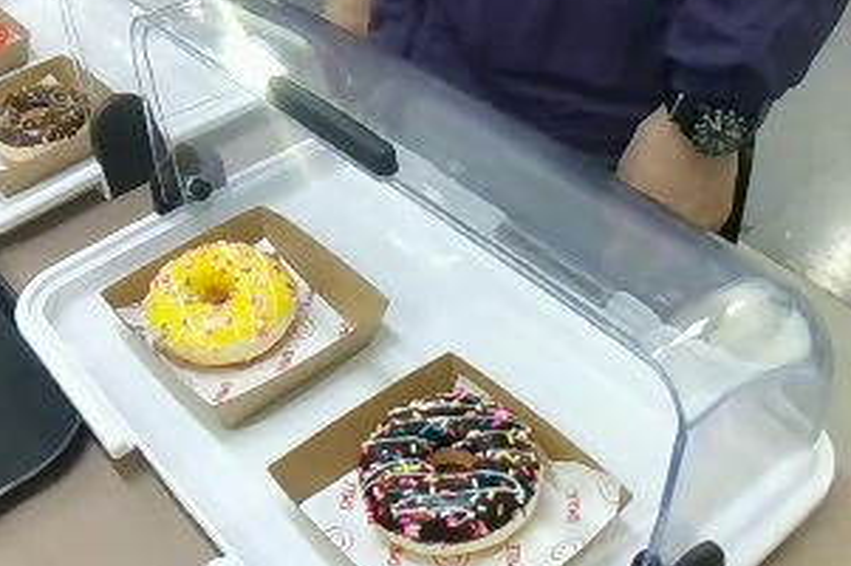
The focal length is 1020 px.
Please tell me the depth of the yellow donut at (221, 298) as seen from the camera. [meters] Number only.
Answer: 0.636
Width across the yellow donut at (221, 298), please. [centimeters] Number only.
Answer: 9.3
